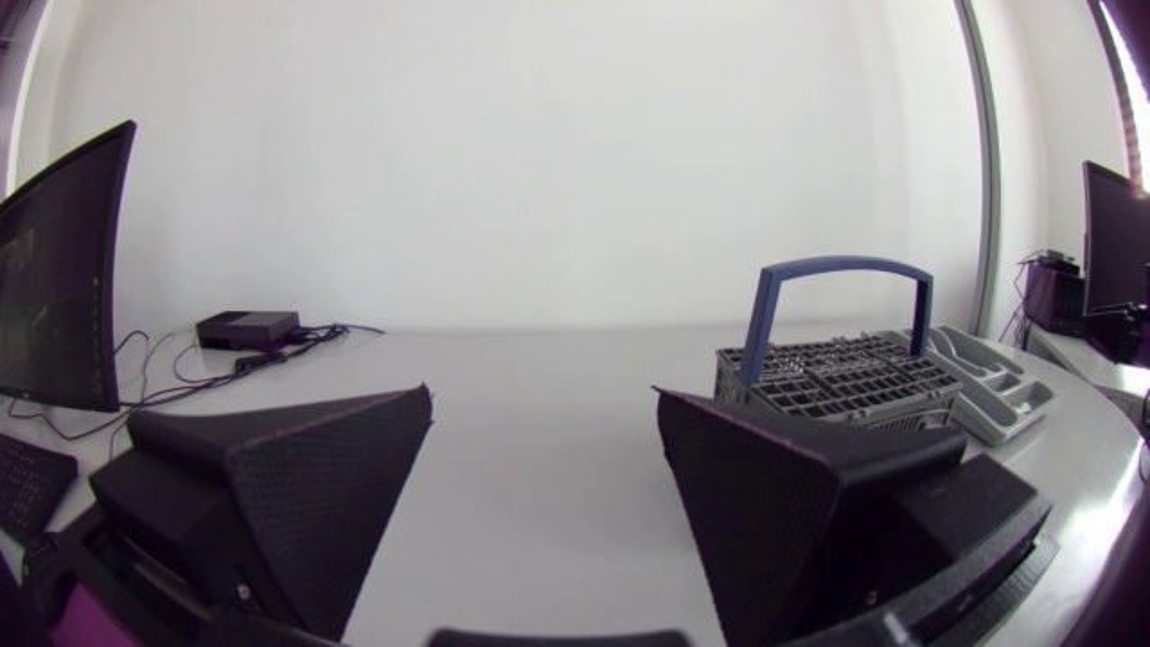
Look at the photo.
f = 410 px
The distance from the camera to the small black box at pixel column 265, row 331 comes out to 63.0 centimetres.
